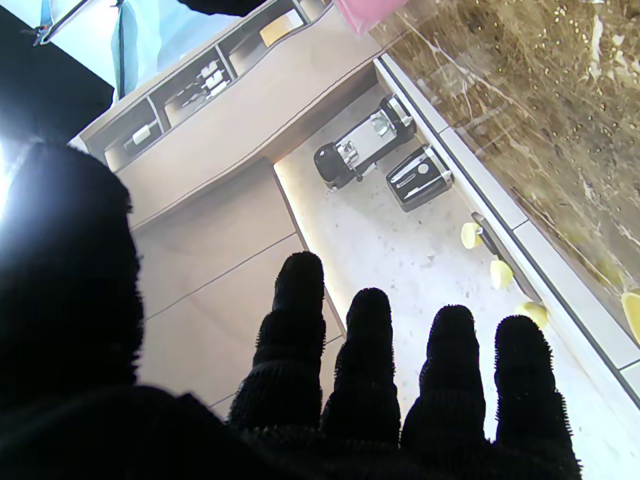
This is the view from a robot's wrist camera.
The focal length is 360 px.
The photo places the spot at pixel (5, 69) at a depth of 2.829 meters.
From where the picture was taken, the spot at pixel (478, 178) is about 0.621 meters away.
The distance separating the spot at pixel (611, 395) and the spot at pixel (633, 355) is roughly 0.065 meters.
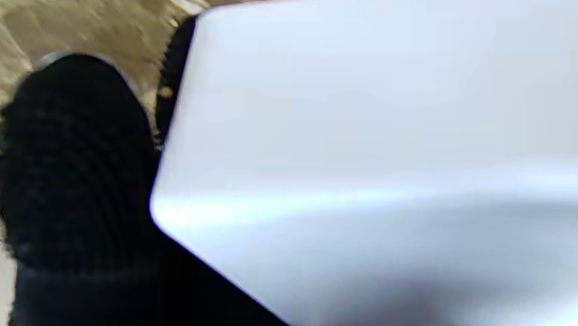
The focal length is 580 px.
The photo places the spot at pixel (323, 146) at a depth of 0.072 meters.
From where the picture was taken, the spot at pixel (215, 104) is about 0.081 meters away.
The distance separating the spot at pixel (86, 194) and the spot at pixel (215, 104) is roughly 0.020 meters.
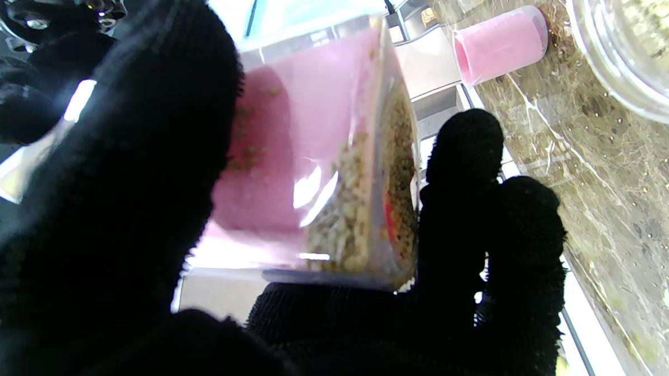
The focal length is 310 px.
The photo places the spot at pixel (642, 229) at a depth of 0.256 meters.
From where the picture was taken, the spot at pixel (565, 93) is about 0.302 meters away.
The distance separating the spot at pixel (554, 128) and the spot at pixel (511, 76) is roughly 0.109 meters.
